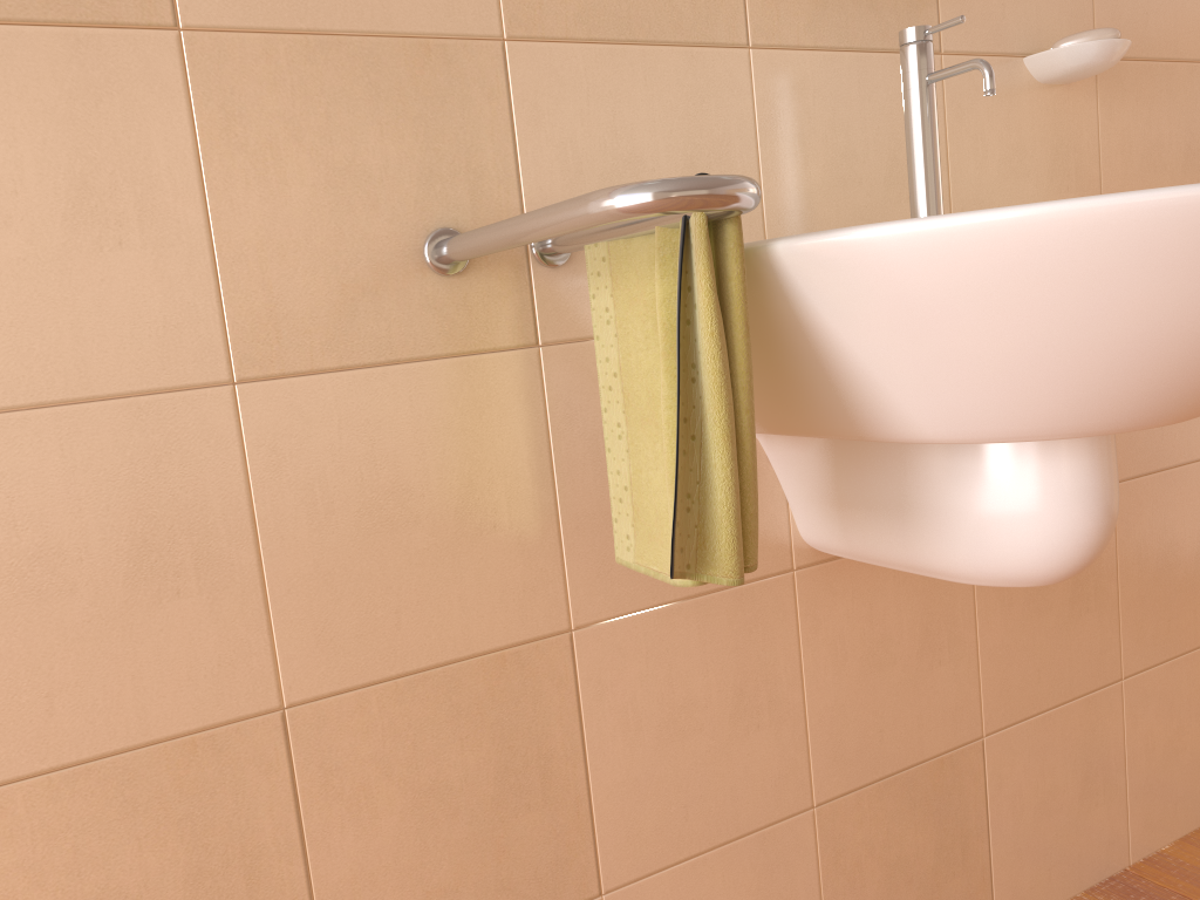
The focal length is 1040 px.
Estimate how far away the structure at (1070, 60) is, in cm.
121.0
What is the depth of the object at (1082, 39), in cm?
120.9
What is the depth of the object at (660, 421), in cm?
81.2
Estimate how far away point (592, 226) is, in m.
0.75
